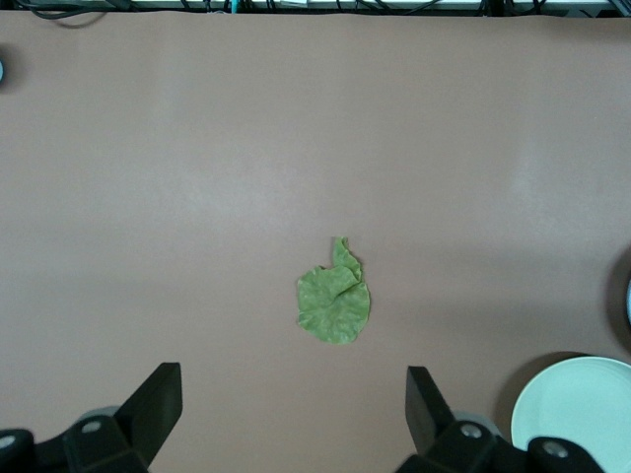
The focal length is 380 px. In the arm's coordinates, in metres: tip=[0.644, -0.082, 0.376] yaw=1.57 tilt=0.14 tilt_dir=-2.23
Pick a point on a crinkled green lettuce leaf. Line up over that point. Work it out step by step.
Crinkled green lettuce leaf: at (333, 298)
Going straight down, the gripper lands at: (340, 284)
Error right in the image ≈ -0.011 m
Error up in the image ≈ -0.020 m
Image right, in the arm's axes = (cos(yaw), sin(yaw)) = (cos(1.57), sin(1.57)) = (0.001, 1.000)
Image up, in the arm's axes = (-sin(yaw), cos(yaw)) = (-1.000, 0.001)
Move = error right × image right + error up × image up = -0.011 × (0.001, 1.000) + (-0.020) × (-1.000, 0.001) = (0.020, -0.011) m
Target = tip + move = (0.644, -0.082) + (0.020, -0.011) = (0.664, -0.093) m
Length of the move = √(0.020² + (-0.011)²) = 0.023 m
Lined up already (within 0.02 m)? 0.023 ≥ 0.02, so no
